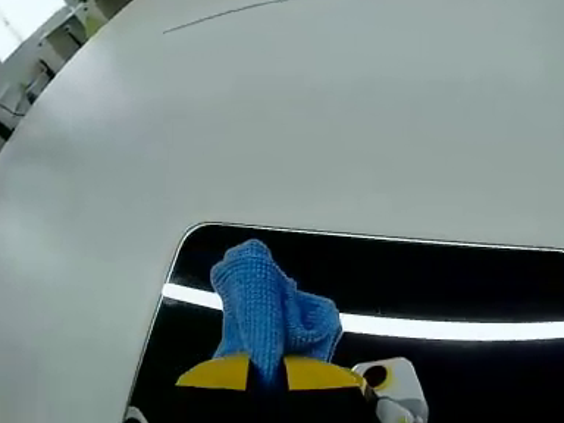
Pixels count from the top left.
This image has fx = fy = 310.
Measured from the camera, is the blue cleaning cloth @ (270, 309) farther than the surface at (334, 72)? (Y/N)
N
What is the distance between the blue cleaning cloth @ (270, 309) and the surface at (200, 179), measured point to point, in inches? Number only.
5.2
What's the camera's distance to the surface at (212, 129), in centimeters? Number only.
24.2
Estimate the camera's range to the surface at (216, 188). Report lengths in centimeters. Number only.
20.5
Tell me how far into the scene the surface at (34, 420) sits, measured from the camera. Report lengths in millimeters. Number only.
139
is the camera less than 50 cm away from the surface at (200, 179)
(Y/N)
Y
